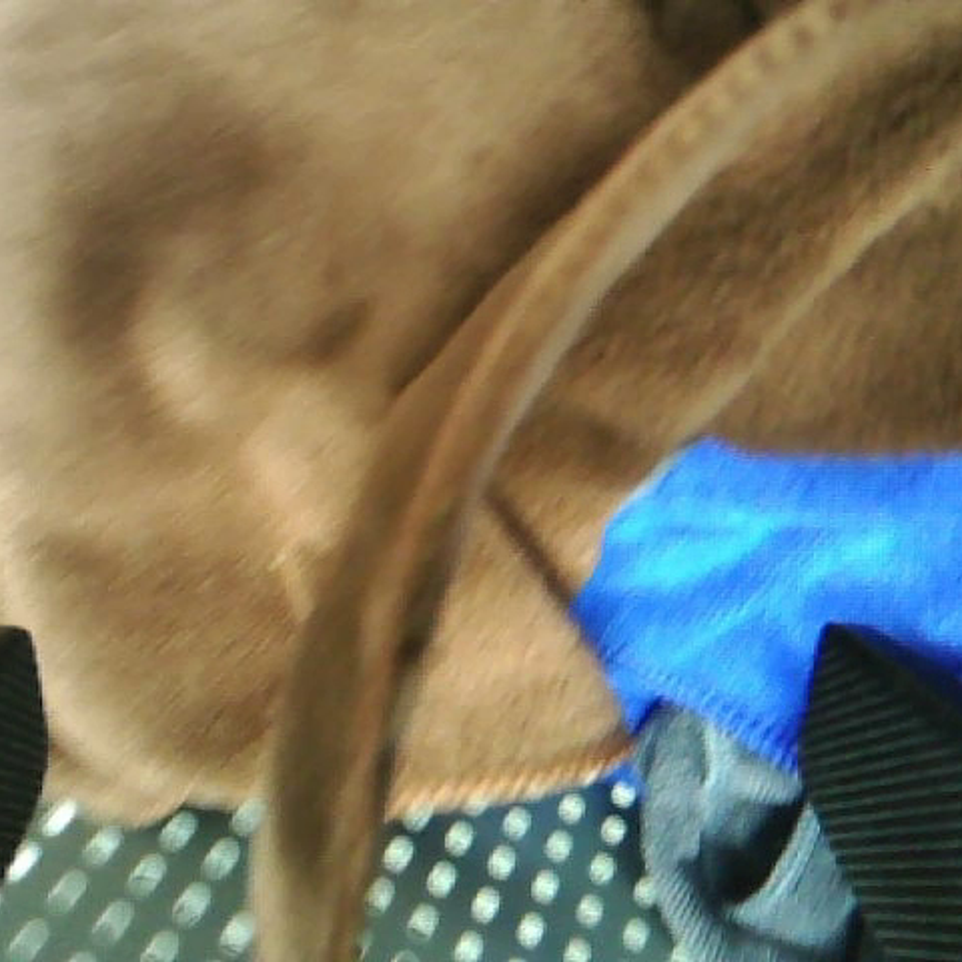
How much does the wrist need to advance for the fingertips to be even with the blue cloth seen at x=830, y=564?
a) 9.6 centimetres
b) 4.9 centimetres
b) 4.9 centimetres
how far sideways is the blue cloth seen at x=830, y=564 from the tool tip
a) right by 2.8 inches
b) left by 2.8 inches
a) right by 2.8 inches
